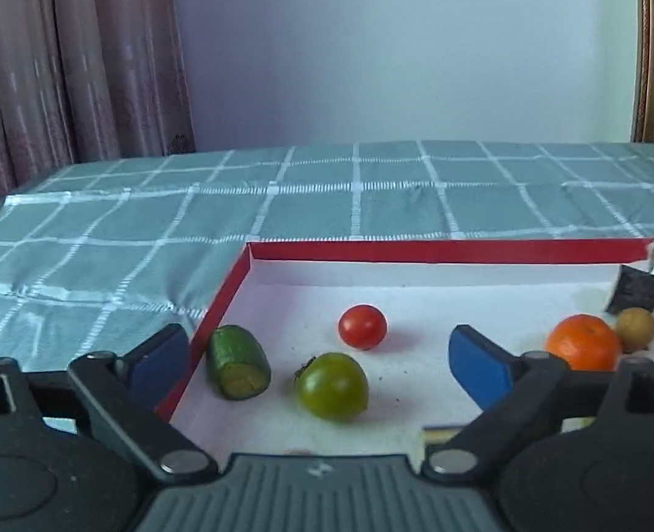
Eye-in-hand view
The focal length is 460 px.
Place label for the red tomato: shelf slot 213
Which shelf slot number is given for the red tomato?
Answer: The red tomato goes in shelf slot 213.
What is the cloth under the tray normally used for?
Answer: Covering a table or bed
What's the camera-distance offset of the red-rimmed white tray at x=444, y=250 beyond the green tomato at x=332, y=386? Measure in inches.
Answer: Around 3.9 inches deeper.
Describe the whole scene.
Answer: A white tray with a red rim sits on a green checked cloth, holding a red tomato, a green tomato, a piece of dark green vegetable, an orange fruit and a small brown one. A black gripper with blue pads reaches in from the bottom of the view. Behind the cloth are a pale wall and a curtain on the left.
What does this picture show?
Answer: A gripper with blue pads is held over a red-rimmed white tray containing several fruits and vegetables.
